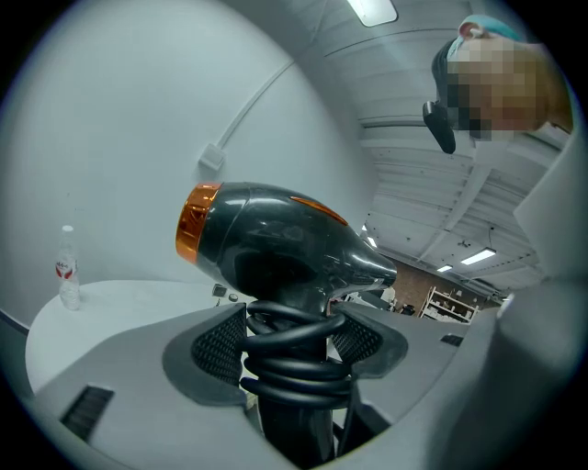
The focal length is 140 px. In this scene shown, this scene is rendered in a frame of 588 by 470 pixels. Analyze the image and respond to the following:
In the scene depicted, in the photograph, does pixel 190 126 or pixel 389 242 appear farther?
pixel 389 242

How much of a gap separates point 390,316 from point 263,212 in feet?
0.353

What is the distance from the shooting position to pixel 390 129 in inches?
39.82

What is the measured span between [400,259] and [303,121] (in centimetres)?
683.9

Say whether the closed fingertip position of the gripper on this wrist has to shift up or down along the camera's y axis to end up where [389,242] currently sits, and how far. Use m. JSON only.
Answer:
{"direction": "down", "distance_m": 0.240}

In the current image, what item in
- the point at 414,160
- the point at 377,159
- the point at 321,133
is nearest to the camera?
the point at 321,133

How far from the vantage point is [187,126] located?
0.370 metres

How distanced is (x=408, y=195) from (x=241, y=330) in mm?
2781

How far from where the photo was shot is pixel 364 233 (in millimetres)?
4686

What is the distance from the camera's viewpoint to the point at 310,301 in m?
0.102

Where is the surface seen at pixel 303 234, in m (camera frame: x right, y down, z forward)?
(0.007, -0.001, 0.095)

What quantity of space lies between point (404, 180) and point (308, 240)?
2.414 m

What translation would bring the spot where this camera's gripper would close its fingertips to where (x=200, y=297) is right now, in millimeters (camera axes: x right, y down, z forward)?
(-423, 225, 409)

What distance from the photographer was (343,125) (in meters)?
0.966

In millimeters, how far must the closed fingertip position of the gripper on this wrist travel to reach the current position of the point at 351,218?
1632

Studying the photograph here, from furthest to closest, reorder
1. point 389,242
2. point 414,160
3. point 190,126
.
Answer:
1. point 389,242
2. point 414,160
3. point 190,126

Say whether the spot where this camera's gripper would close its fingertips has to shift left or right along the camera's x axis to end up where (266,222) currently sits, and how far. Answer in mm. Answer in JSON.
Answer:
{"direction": "left", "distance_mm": 25}

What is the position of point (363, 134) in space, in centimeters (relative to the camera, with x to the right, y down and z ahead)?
(74.8, -109.2, 120.3)

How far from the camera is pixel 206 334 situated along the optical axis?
60 millimetres

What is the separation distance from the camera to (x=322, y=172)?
97.6 centimetres

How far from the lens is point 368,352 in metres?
0.062

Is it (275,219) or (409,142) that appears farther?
(409,142)

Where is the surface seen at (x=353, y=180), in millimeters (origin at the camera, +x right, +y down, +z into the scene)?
(627, -585, 1341)

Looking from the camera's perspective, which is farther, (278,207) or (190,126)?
(190,126)

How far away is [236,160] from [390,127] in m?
1.510

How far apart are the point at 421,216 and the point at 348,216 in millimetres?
1945

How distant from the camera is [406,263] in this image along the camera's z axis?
5.349 m
